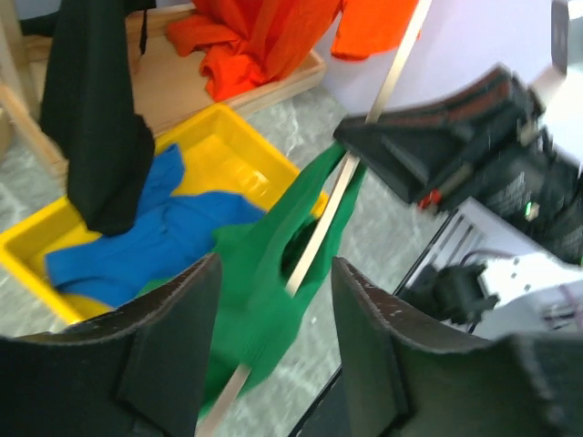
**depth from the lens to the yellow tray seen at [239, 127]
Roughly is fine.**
Approximately 23 inches.

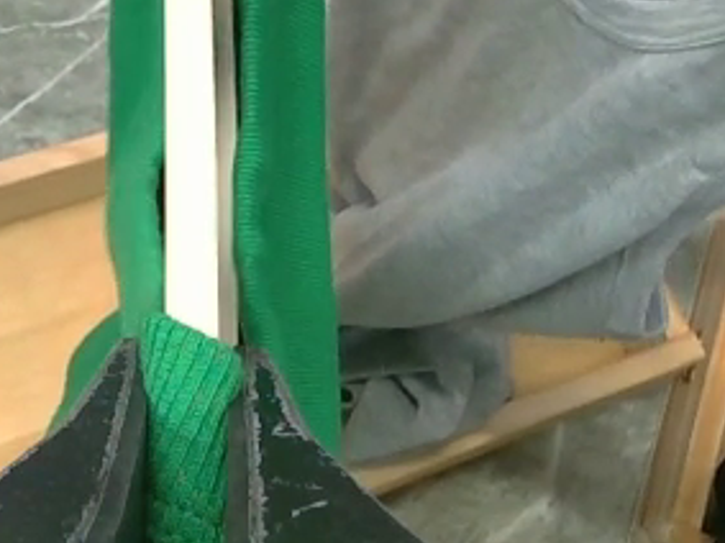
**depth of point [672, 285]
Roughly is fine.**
Approximately 25 inches.

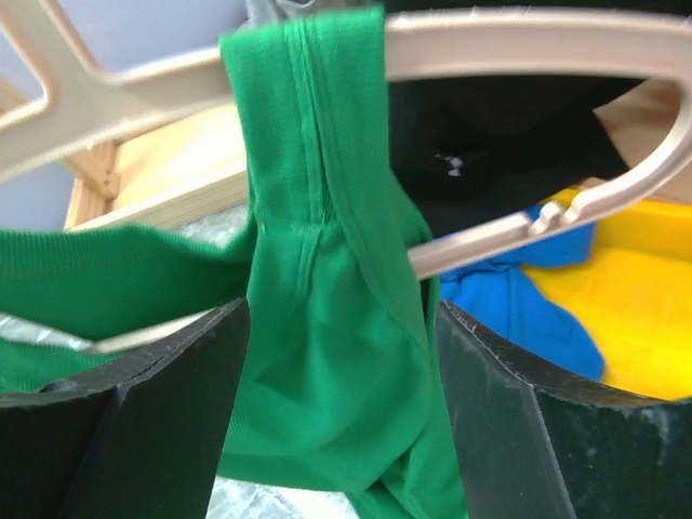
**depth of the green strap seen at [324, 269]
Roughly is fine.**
Approximately 6 inches.

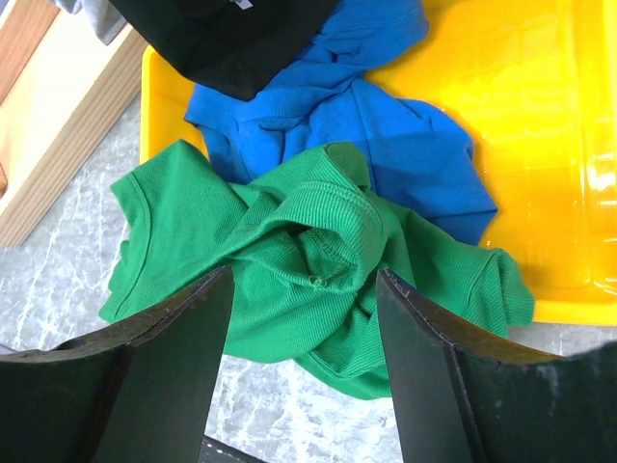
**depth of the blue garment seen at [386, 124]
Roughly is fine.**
Approximately 12 inches.

